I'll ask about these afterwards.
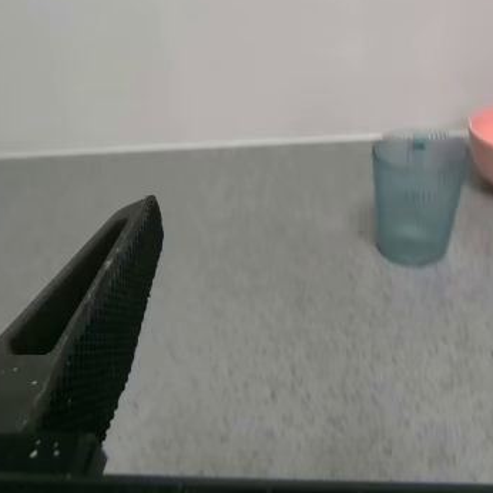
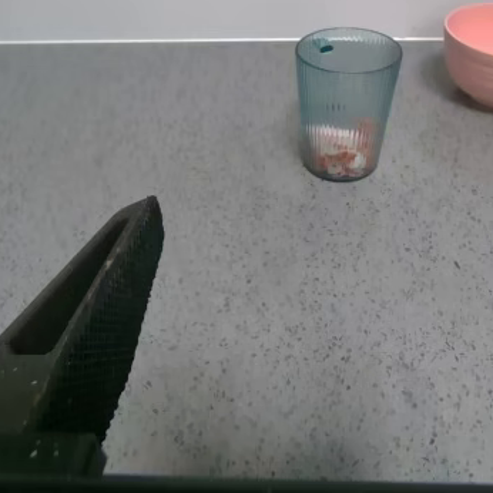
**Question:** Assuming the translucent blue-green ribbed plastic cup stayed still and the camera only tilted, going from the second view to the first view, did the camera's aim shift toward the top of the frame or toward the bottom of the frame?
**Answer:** Toward the top of the frame.

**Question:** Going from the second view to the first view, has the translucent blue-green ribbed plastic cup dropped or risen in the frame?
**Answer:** Dropped.

